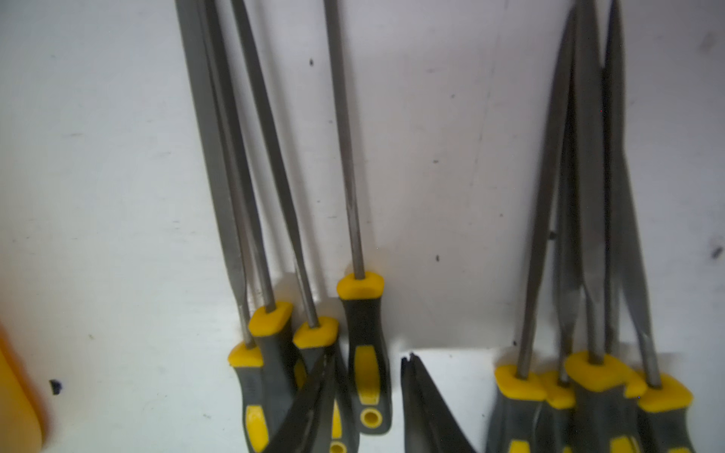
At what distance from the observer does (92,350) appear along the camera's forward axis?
4.54 inches

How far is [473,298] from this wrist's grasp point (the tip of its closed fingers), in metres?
0.048

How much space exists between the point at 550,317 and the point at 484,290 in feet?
0.087

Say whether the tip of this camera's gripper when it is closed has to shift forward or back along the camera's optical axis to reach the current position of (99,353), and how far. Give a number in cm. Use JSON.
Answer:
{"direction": "forward", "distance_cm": 2.0}

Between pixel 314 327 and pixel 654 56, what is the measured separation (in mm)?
133

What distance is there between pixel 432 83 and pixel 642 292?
97mm

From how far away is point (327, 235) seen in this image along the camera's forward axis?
0.306 feet

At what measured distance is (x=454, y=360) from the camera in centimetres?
10.4

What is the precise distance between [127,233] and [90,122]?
0.123 ft

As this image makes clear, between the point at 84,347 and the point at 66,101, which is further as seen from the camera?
the point at 84,347

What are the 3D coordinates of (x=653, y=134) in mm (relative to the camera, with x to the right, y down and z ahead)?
(89, -26, 78)

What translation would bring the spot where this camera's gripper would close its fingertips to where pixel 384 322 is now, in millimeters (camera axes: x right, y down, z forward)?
(8, -15, 6)

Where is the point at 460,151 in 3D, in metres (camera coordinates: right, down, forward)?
(0.032, -0.022, 0.082)

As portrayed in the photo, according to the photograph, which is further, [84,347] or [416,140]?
[84,347]

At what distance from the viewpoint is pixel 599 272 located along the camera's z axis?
0.083 metres

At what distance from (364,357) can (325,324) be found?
0.064ft

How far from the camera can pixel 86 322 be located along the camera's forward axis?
0.111 m

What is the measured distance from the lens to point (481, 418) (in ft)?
0.362

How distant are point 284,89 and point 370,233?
2.07 inches

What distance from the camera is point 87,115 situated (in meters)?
0.088

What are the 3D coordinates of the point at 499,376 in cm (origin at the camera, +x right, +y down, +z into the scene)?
(5.3, 5.5, 9.9)

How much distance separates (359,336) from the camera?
8.8cm

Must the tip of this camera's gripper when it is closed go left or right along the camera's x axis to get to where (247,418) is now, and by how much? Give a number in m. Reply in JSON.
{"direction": "left", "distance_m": 0.047}

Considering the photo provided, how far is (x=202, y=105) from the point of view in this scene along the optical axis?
83mm
